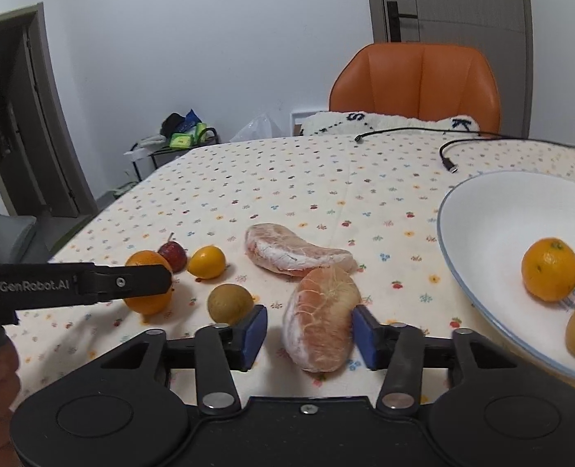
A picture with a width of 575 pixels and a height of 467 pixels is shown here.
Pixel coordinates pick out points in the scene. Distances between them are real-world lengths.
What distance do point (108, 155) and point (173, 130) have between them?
955 millimetres

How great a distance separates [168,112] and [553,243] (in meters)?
2.15

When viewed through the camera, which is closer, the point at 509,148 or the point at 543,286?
the point at 543,286

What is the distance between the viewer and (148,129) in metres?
1.98

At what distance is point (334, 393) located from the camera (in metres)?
0.13

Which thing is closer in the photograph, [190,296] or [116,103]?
[190,296]

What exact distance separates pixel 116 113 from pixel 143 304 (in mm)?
2397

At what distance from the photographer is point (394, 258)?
0.666 ft

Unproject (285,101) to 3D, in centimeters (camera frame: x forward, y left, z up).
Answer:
(162.9, 1.9, 74.5)

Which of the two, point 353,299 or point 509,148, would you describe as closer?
point 353,299

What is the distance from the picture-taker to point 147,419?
47 mm

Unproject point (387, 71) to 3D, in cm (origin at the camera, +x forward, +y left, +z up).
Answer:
(73.1, -26.9, 45.2)

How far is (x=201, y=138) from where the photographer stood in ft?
5.60

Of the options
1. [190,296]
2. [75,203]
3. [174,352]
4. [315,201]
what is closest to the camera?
[174,352]

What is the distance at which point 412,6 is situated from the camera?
1114mm

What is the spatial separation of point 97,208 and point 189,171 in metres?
2.47

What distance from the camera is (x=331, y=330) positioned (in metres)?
0.13

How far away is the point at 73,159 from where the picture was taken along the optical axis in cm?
207.8

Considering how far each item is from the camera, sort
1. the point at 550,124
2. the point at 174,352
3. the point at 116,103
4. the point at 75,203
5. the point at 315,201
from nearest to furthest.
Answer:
1. the point at 174,352
2. the point at 315,201
3. the point at 550,124
4. the point at 116,103
5. the point at 75,203

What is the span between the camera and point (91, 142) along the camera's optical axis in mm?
2209

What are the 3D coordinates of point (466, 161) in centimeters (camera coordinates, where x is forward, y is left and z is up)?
(32.4, -21.7, 9.0)

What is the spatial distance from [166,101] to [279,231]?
1994 mm

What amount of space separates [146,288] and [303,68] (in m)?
1.63
